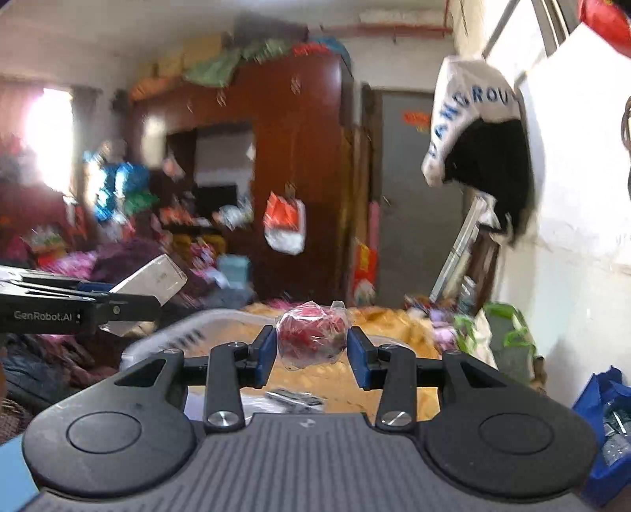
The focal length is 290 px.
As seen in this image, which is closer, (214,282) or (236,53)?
(214,282)

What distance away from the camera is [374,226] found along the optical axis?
2.629m

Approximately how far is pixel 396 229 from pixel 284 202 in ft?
3.329

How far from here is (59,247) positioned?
2.079m

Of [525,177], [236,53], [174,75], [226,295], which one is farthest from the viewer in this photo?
[174,75]

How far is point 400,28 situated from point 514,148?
2.250 m

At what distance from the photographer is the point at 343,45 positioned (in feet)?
7.572

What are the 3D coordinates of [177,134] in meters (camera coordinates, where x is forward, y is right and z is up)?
(2.890, -1.552, 1.474)

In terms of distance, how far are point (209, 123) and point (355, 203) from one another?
5.426 ft

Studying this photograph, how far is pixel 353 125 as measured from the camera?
8.470 ft

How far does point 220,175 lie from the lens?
10.301ft

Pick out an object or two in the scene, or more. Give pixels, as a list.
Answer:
- blue bag (607,425)
- silver box (154,280)

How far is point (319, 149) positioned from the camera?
231.5cm

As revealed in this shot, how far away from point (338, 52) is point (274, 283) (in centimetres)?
219.8

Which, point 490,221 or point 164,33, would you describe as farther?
point 164,33

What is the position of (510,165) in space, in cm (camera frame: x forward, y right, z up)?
(95.2, 81.0, 40.1)

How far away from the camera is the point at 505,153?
3.131 feet

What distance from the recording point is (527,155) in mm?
928
